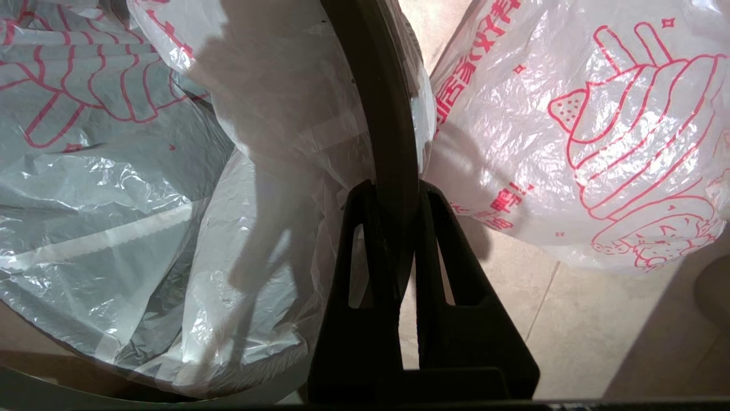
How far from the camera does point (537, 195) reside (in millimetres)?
317

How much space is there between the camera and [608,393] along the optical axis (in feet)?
1.984

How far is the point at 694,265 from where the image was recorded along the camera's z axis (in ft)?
1.683

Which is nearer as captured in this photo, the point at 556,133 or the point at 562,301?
the point at 556,133

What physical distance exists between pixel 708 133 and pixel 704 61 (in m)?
0.053

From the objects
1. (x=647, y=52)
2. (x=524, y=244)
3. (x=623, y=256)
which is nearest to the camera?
(x=647, y=52)

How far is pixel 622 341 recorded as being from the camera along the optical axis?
1.851 ft

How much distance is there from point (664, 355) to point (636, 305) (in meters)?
0.119

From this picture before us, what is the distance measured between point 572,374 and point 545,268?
0.709 ft

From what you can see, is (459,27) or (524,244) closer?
(459,27)

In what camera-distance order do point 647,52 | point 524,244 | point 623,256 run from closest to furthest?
point 647,52
point 623,256
point 524,244

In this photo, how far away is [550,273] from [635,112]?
0.986 ft

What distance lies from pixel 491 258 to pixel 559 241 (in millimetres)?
169

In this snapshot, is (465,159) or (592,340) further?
(592,340)

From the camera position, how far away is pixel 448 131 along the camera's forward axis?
330 mm

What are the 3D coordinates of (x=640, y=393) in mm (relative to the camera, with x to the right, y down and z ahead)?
(462, 310, 604)

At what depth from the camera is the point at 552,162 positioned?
304mm

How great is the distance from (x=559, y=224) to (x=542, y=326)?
293 millimetres

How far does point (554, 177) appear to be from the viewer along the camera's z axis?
0.307 metres

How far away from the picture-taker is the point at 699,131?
0.890 ft

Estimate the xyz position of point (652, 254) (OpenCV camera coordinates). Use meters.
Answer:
(0.283, 0.047, 0.355)

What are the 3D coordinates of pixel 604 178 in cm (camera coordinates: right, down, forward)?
(19.6, -2.4, 29.7)

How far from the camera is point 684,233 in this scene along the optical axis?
0.316 m
